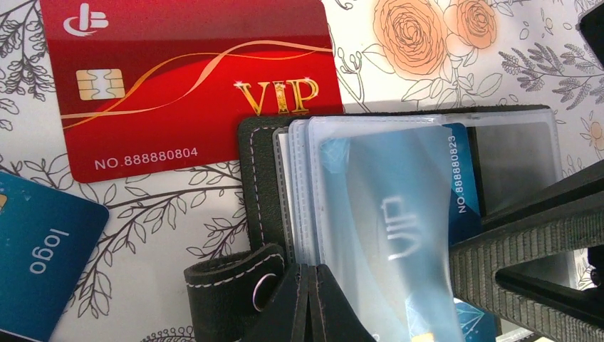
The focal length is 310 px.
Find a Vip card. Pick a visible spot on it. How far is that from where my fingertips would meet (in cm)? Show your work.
Where the fingertips would meet: at (309, 281), depth ≈ 9.5 cm
Vip card: at (172, 67), depth ≈ 9.2 cm
Forward = object depth - fingertip depth = 9.2 - 9.5 = -0.3 cm
Right of the fingertips ≈ -4.1 cm
Down from the fingertips ≈ -6.5 cm
Total distance = √(forward² + right² + down²) = √((-0.3)² + (-4.1)² + (-6.5)²) = 7.7 cm
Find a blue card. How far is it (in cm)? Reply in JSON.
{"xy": [53, 222], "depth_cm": 7.9}
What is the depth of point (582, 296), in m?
0.104
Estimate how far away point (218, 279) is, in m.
0.079
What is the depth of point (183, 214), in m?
0.091
